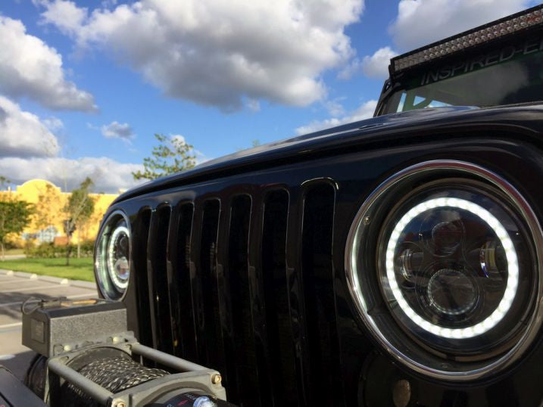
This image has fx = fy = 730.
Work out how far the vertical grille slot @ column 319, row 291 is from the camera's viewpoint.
100.8 centimeters

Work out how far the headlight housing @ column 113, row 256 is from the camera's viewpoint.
151.7 centimeters

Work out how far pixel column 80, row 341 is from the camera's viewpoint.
125.6 centimeters

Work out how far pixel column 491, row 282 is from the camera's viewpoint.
86.1 centimeters

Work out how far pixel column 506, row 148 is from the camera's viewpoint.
84.1 centimeters

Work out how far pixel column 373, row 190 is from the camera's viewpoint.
95.0 centimeters

